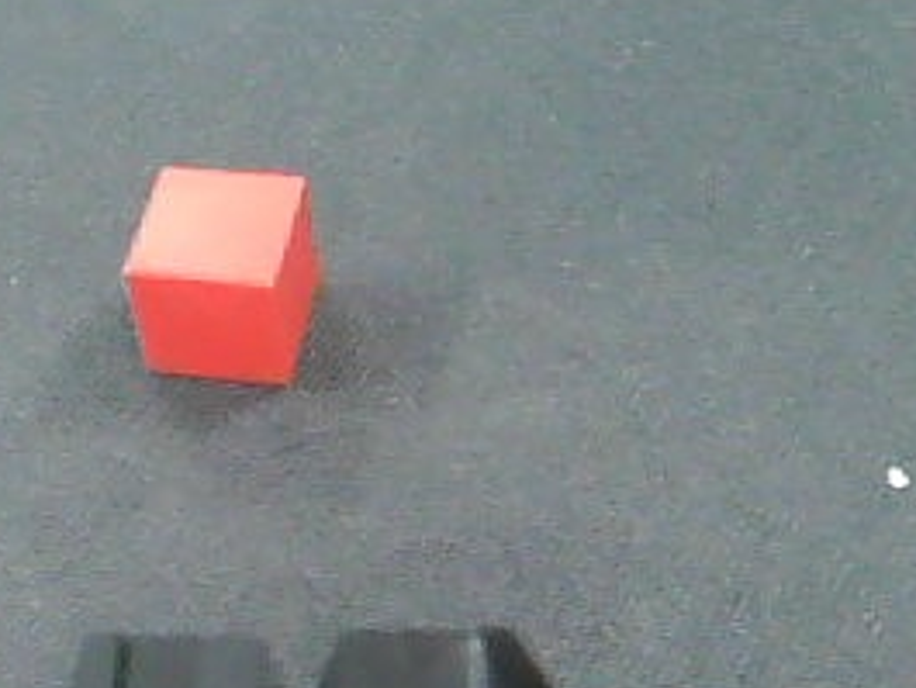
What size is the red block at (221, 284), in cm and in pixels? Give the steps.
Physical size ≈ 4.6 cm
Opposite edges: (211, 378), (233, 176)
Size in pixels = sqrt((233 - 211)^2 + (378 - 176)^2) = 203 px
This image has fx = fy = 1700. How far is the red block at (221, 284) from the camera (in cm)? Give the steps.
Distance = focal length * physical size / size in pixels = 1700 * 4.6 / 203 = 38.5 cm
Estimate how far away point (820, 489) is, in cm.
35.2
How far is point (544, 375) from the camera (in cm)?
38.0
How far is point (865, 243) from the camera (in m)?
0.40
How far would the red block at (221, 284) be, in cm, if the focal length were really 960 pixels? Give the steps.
Distance = focal length * physical size / size in pixels = 960 * 4.6 / 203 = 21.8 cm
